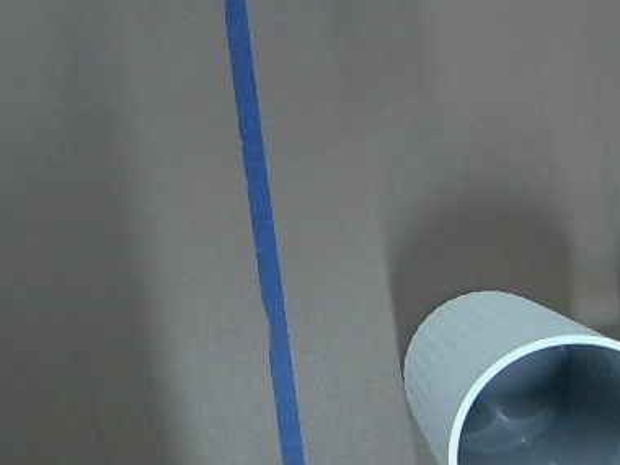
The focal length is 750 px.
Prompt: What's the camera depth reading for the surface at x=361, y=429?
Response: 14.3 in

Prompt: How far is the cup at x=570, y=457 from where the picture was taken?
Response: 13.3 in

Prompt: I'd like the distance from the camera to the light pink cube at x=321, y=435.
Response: I can't tell, because I don't see any light pink cube.

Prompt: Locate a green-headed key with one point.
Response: I can't answer that: there isn't a green-headed key in the photo.

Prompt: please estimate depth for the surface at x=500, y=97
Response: 13.8 in

